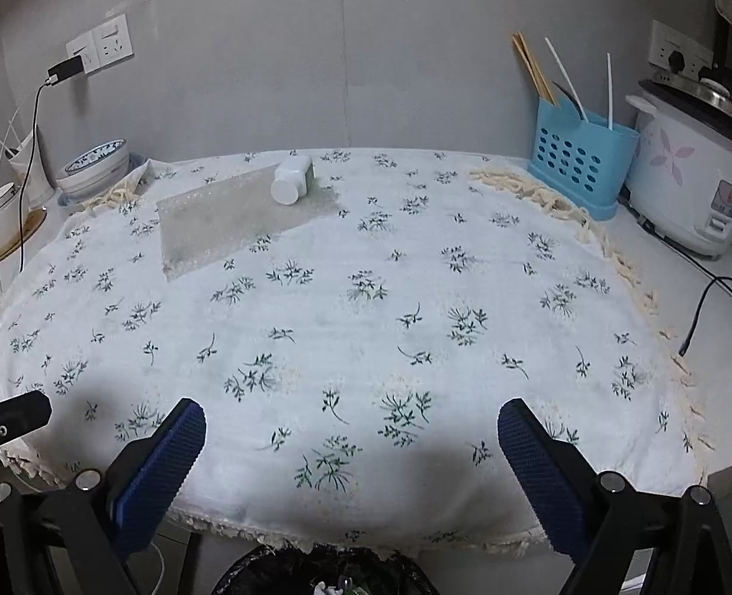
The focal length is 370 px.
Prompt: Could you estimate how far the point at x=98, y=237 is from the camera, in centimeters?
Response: 43.4 cm

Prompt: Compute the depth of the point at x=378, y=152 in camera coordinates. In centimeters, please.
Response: 56.9 cm

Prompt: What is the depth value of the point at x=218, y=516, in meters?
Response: 0.204 m

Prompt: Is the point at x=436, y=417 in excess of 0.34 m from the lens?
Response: nope

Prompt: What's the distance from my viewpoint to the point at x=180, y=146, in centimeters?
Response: 58.3 cm

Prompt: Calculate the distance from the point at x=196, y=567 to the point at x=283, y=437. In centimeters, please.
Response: 86.7 cm

